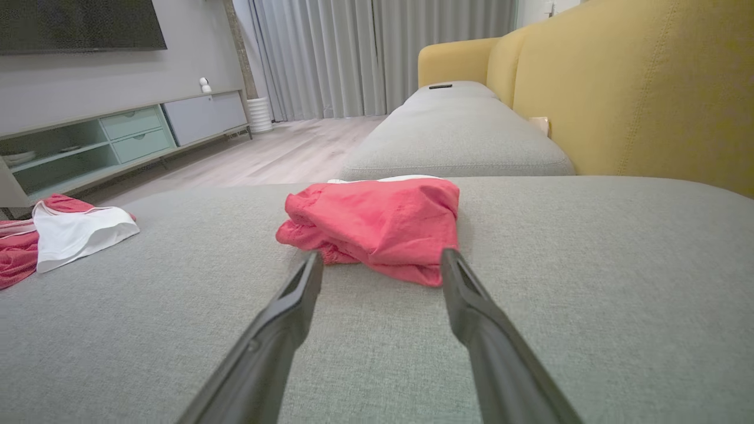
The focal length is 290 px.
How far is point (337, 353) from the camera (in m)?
0.202
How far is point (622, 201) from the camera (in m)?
0.339
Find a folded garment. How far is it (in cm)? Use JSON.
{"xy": [377, 226], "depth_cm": 24.0}
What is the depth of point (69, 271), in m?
0.333
